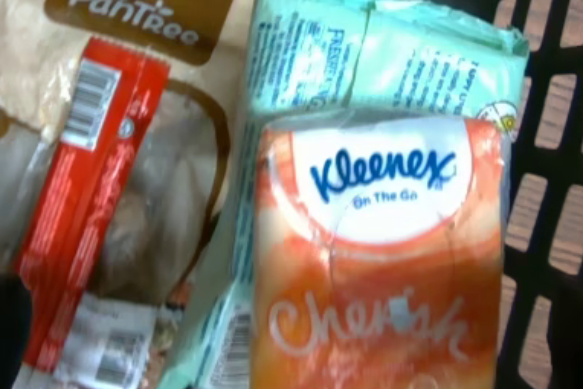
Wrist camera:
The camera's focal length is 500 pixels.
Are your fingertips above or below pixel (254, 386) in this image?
Above.

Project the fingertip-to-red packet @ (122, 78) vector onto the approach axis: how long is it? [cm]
11.2 cm.

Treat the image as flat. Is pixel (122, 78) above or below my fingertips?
Above.

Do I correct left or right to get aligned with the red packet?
Left.

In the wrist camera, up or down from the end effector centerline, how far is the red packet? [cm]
Up by 0.3 cm.

